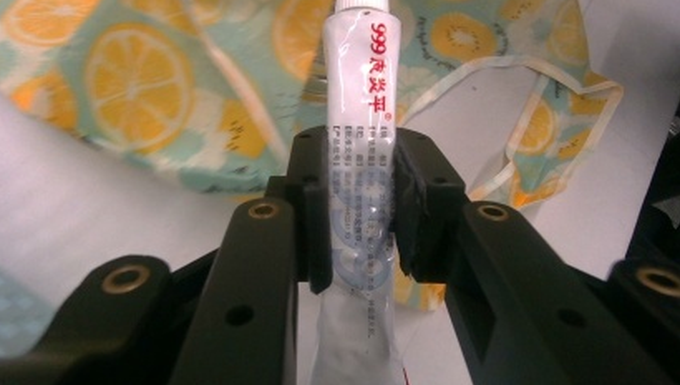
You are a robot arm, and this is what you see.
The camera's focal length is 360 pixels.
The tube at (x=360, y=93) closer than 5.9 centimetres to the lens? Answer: No
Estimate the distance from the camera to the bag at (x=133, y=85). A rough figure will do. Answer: 15 centimetres
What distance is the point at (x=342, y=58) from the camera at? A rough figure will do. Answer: 9 centimetres
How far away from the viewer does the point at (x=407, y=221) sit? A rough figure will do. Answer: 9 centimetres
